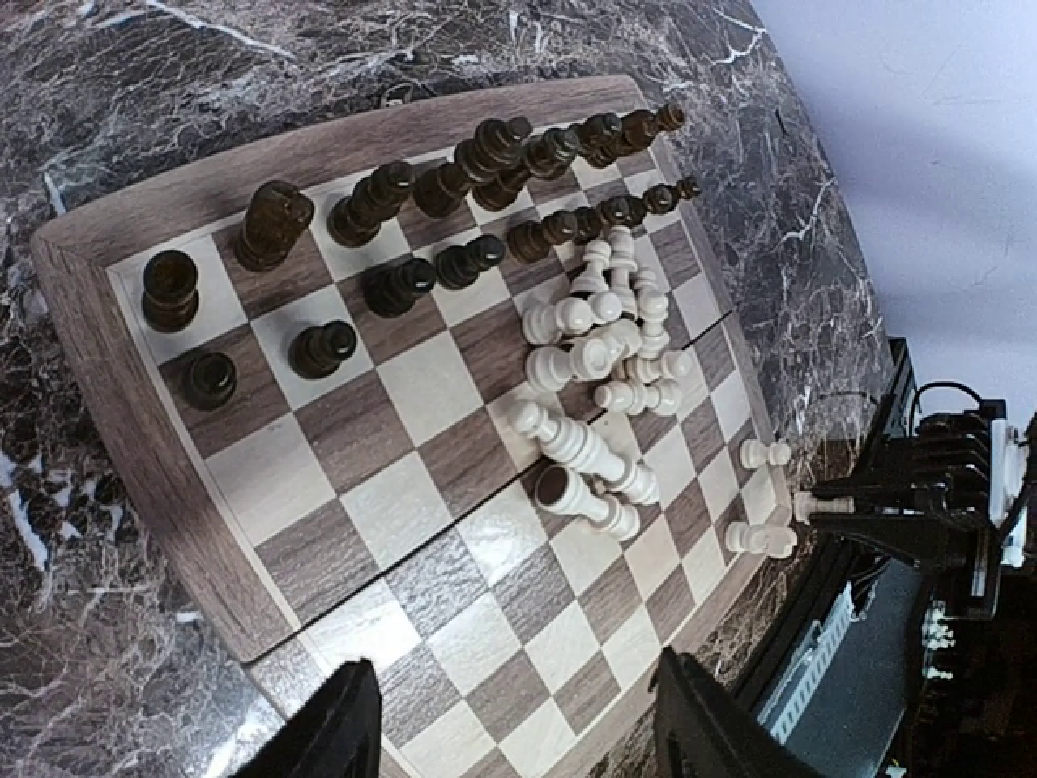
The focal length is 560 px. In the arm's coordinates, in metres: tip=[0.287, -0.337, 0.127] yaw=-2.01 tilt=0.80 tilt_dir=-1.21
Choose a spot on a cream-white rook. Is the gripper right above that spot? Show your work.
Cream-white rook: pixel (559, 493)
Going straight down, the gripper lands at: (355, 593)
Offset right in the image ≈ 0.070 m
Offset up in the image ≈ 0.030 m
Image right, in the arm's axes = (cos(yaw), sin(yaw)) = (cos(-2.01), sin(-2.01)) = (-0.425, -0.905)
Image up, in the arm's axes = (-sin(yaw), cos(yaw)) = (0.905, -0.425)
Move = offset right · image right + offset up · image up = 0.070 · (-0.425, -0.905) + 0.030 · (0.905, -0.425) = (-0.003, -0.076) m
New position = tip + move = (0.287, -0.337) + (-0.003, -0.076) = (0.284, -0.413) m
Distance to move = √((-0.003)² + (-0.076)²) = 0.076 m
Lined up (within 0.02 m)? 0.076 ≥ 0.02, so no
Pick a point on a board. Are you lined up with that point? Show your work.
Board: pixel (347, 514)
Going straight down, the gripper lands at: (355, 593)
Offset right in the image ≈ -0.002 m
Offset up in the image ≈ 0.026 m
Image right, in the arm's axes = (cos(yaw), sin(yaw)) = (cos(-2.01), sin(-2.01)) = (-0.425, -0.905)
Image up, in the arm's axes = (-sin(yaw), cos(yaw)) = (0.905, -0.425)
Move = offset right · image right + offset up · image up = -0.002 · (-0.425, -0.905) + 0.026 · (0.905, -0.425) = (0.024, -0.009) m
New position = tip + move = (0.287, -0.337) + (0.024, -0.009) = (0.311, -0.346) m
Distance to move = √(0.024² + (-0.009)²) = 0.026 m
Lined up (within 0.02 m)? 0.026 ≥ 0.02, so no
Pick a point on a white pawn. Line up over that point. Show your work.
White pawn: pixel (632, 397)
Going straight down, the gripper lands at: (355, 593)
Offset right in the image ≈ 0.111 m
Offset up in the image ≈ 0.065 m
Image right, in the arm's axes = (cos(yaw), sin(yaw)) = (cos(-2.01), sin(-2.01)) = (-0.425, -0.905)
Image up, in the arm's axes = (-sin(yaw), cos(yaw)) = (0.905, -0.425)
Move = offset right · image right + offset up · image up = 0.111 · (-0.425, -0.905) + 0.065 · (0.905, -0.425) = (0.012, -0.128) m
New position = tip + move = (0.287, -0.337) + (0.012, -0.128) = (0.299, -0.465) m
Distance to move = √(0.012² + (-0.128)²) = 0.129 m
Already lined up (within 0.02 m)? 0.129 ≥ 0.02, so no
